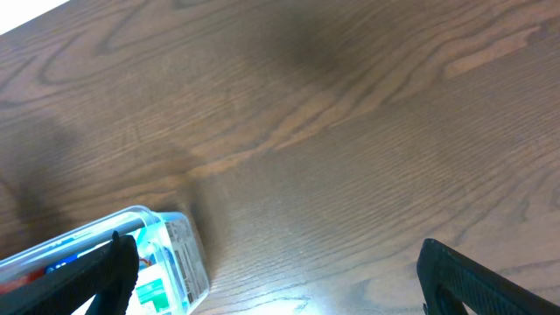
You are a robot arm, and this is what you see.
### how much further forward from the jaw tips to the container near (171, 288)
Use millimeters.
roughly 136 mm

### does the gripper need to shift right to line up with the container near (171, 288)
no

